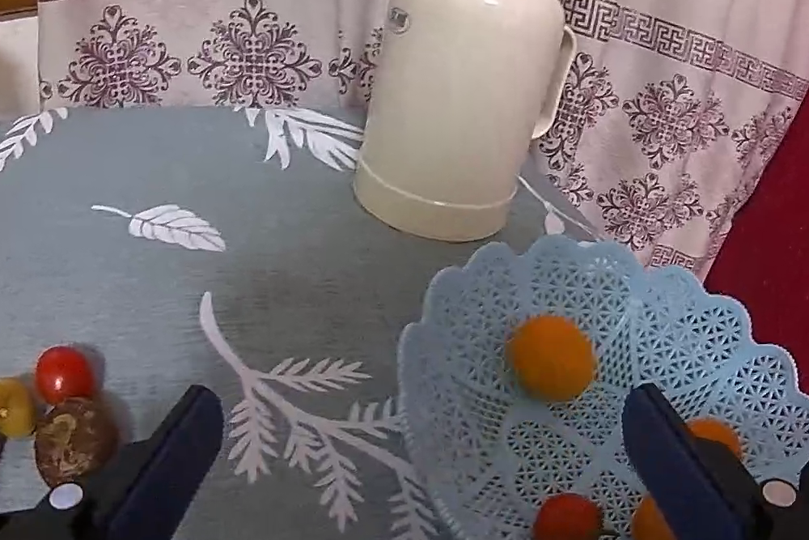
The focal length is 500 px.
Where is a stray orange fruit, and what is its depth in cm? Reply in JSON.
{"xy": [551, 355], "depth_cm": 22.9}
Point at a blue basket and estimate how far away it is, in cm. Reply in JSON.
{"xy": [488, 449], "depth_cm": 21.1}
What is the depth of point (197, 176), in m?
0.350
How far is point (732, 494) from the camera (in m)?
0.064
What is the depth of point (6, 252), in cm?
23.7
